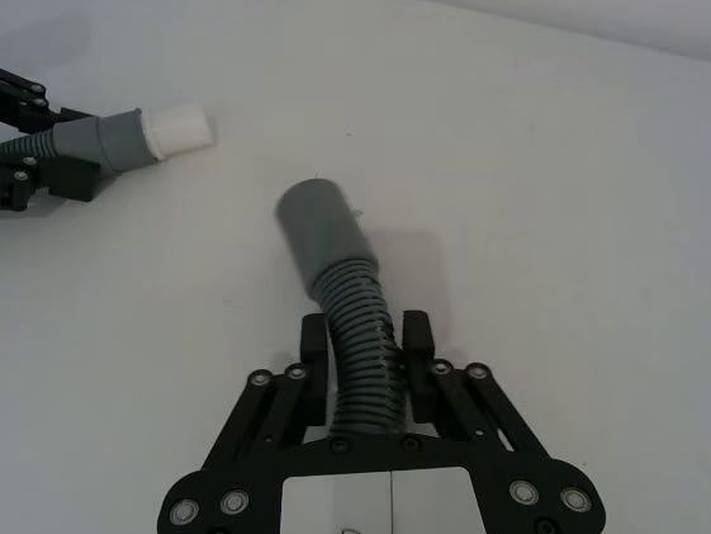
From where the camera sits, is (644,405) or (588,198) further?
(588,198)

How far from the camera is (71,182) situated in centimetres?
20.8

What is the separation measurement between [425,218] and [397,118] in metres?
0.057

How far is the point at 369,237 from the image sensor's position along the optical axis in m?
0.197

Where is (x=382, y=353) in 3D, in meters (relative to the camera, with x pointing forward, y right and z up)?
(0.158, 0.008, -0.027)

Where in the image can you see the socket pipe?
(363, 355)

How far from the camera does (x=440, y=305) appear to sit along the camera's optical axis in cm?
18.0

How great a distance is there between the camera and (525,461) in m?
0.110

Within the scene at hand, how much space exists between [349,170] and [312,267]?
5.8 centimetres

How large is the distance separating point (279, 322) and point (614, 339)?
11.6 centimetres

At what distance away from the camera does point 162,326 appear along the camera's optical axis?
0.610 ft

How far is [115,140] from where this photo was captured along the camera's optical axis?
0.689 feet

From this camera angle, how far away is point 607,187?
0.654 feet

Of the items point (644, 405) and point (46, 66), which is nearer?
point (644, 405)

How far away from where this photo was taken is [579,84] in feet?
0.755

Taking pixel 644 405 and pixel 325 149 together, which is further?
pixel 325 149

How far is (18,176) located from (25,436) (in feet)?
0.321

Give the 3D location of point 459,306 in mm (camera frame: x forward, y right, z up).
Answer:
(179, 37, -14)
